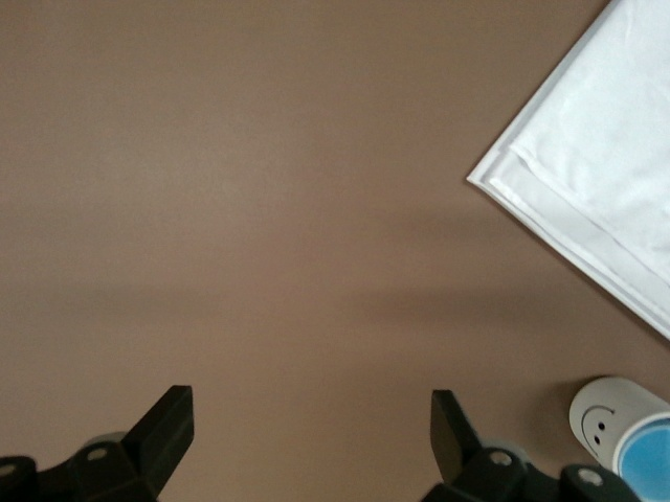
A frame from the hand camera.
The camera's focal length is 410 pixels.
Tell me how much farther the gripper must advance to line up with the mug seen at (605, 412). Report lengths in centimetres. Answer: 22.6
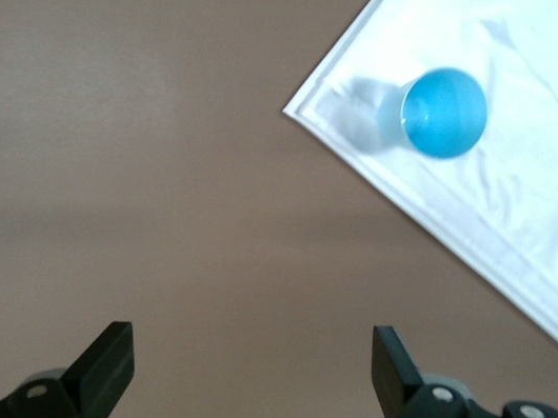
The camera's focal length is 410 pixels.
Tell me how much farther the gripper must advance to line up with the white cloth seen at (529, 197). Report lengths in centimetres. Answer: 28.2
